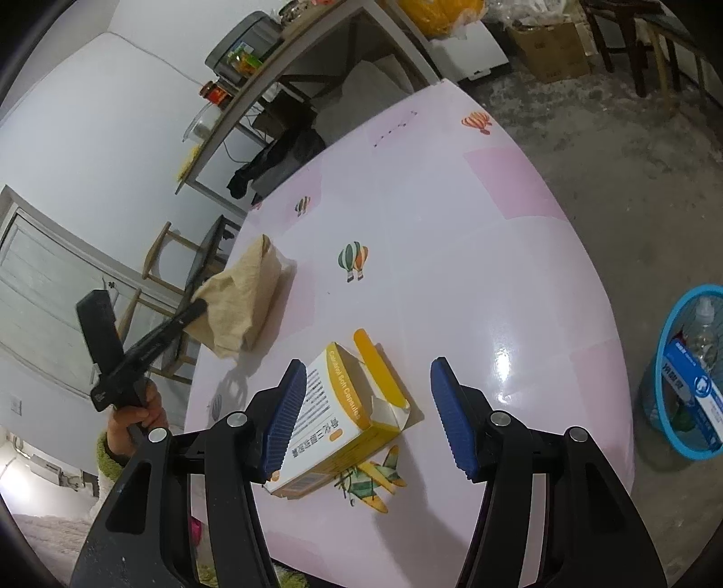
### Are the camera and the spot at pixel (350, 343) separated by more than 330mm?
no

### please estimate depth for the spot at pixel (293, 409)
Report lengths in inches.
3.8in

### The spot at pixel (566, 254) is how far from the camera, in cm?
15.0cm

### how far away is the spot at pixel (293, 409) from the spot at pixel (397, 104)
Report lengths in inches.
18.2in

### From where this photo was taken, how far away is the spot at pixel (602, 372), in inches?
4.4in

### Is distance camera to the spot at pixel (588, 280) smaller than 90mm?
no

